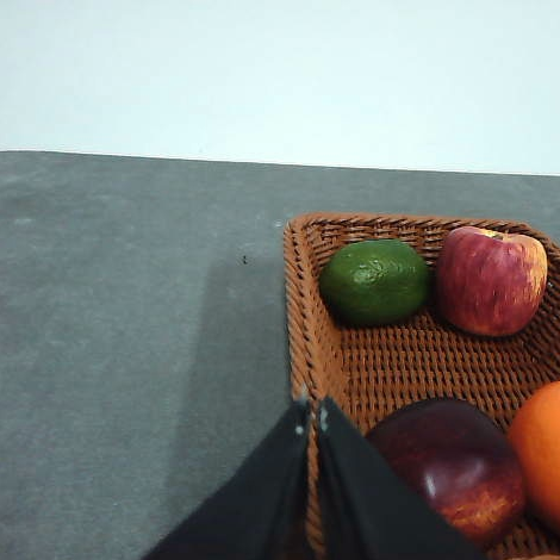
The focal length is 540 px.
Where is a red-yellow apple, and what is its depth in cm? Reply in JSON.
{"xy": [491, 280], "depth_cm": 33.7}
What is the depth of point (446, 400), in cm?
22.8
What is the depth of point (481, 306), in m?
0.344
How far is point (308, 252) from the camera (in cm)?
37.4
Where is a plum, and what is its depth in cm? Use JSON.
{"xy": [450, 471], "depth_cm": 19.7}
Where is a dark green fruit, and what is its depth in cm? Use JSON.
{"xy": [374, 280], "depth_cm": 34.5}
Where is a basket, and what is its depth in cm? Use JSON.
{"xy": [423, 356], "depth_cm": 35.1}
